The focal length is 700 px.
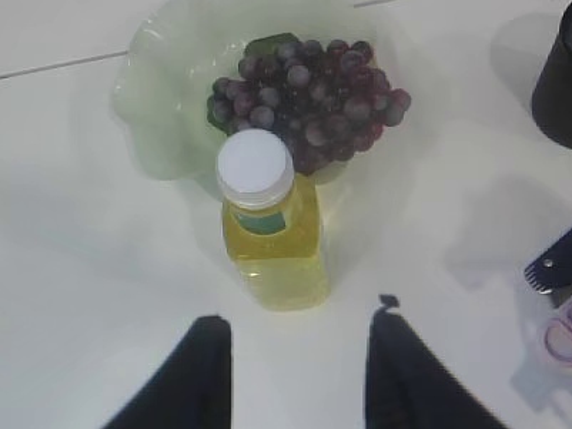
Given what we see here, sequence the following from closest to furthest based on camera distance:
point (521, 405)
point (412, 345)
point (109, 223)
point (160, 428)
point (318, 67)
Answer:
point (160, 428) < point (412, 345) < point (521, 405) < point (318, 67) < point (109, 223)

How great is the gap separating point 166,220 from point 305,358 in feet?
0.54

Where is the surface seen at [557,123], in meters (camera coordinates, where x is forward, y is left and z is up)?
(0.552, -0.213, 0.072)

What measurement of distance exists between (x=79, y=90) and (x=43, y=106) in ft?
0.12

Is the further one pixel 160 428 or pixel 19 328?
pixel 19 328

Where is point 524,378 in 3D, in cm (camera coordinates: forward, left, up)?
(50.6, -16.9, -11.6)

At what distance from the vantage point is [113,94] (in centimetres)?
58.2

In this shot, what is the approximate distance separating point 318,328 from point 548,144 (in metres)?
0.24

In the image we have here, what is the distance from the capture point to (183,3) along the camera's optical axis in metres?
0.60

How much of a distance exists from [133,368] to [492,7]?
0.44 m

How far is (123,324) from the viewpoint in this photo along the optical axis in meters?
0.56

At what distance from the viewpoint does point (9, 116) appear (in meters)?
0.64

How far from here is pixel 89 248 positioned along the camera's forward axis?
23.01 inches

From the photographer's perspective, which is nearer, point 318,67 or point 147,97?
point 318,67

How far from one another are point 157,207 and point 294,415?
8.02 inches

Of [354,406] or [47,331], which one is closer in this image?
[354,406]

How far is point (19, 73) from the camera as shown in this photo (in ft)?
2.17

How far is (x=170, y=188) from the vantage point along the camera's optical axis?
59.6 cm

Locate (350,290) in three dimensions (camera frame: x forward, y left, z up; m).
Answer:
(0.545, -0.050, -0.058)

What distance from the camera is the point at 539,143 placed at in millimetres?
572

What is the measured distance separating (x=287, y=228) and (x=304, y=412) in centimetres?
17.0

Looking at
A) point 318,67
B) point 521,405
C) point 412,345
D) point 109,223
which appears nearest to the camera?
point 412,345

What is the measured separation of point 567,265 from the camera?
0.43 metres
